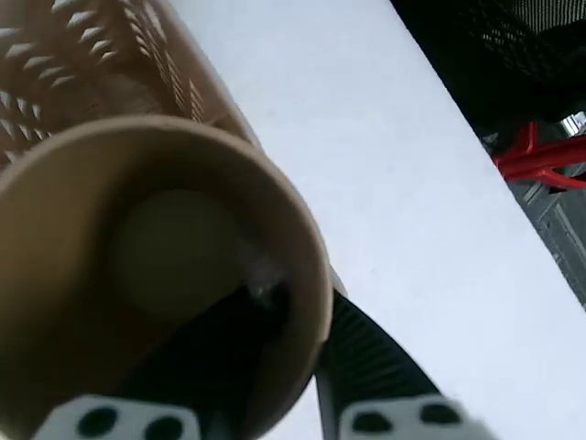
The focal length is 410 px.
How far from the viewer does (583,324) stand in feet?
1.142

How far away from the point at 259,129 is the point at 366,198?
8.3 cm

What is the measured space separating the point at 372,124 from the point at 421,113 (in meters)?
0.037

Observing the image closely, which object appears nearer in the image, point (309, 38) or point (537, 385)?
point (309, 38)

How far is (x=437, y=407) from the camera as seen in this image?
7.7 centimetres

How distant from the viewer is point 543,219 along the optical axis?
1.047 m

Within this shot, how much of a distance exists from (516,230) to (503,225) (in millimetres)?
14

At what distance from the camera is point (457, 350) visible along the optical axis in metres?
0.309

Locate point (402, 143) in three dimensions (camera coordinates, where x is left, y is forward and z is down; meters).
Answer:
(-0.076, 0.274, -0.046)

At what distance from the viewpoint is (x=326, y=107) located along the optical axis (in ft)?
0.844

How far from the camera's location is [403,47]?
0.875ft

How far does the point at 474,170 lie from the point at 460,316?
0.349ft

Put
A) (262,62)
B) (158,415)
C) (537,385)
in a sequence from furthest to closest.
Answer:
(537,385)
(262,62)
(158,415)

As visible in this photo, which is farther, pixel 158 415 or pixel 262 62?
pixel 262 62

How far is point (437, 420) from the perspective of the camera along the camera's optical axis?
7.6 cm

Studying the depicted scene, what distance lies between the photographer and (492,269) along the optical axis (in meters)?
0.309

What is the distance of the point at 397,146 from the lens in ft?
0.898

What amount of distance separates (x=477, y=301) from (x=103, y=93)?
0.286m

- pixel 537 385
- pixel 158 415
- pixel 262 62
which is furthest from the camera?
pixel 537 385

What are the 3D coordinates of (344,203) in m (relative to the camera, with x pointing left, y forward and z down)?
(-0.037, 0.268, -0.006)

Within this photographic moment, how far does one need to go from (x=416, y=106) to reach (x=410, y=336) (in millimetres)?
159

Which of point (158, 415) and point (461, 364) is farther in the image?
point (461, 364)

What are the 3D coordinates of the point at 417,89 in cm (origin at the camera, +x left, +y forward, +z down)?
(-8.5, 27.3, -8.1)
